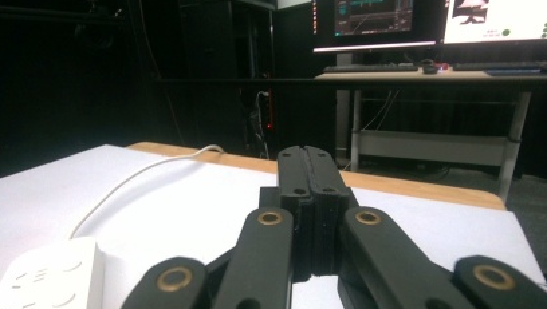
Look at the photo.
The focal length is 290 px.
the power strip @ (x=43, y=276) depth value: 0.8 feet
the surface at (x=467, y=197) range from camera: 1.5 feet
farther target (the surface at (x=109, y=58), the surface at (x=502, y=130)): the surface at (x=502, y=130)
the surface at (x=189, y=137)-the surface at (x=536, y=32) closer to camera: the surface at (x=536, y=32)
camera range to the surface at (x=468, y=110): 6.1 feet
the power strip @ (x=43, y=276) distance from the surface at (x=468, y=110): 7.2 feet
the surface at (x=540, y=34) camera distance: 4.1 feet
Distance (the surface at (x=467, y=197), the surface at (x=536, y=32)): 4.2 feet
